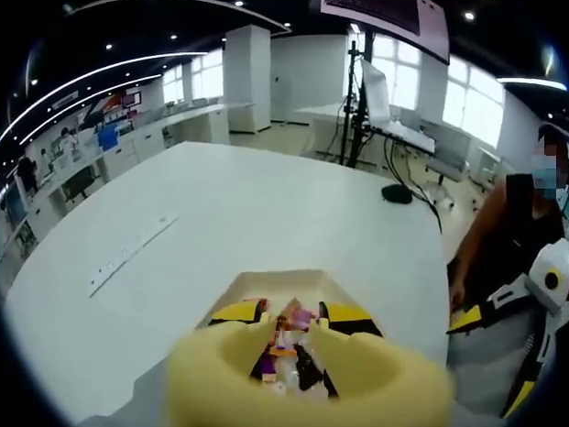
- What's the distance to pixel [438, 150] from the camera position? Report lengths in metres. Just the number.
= 1.81
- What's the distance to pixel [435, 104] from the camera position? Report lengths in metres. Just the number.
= 2.62
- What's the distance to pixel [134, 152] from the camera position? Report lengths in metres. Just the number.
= 1.57
